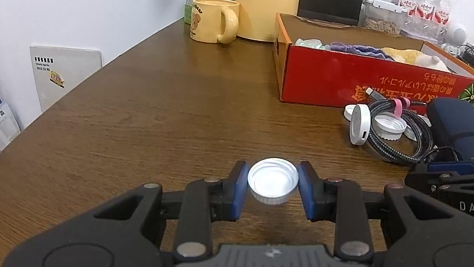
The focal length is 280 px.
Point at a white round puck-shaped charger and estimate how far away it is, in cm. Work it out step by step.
Pixel: (360, 125)
Edge pixels: (358, 145), (361, 104)
Size in the image = √((361 − 358)² + (145 − 104)²) = 41 px
Actual size ≈ 3.9 cm
Depth = focal length × actual size ÷ size in the image = 280 × 3.9 ÷ 41 = 26.6 cm
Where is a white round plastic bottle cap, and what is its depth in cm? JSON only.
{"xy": [273, 181], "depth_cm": 13.8}
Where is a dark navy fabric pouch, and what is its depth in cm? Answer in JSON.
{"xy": [459, 126], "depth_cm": 24.3}
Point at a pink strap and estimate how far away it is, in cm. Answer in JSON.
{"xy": [398, 108], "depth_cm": 29.3}
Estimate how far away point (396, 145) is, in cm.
28.0
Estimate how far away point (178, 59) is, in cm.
42.2
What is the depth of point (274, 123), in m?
0.290
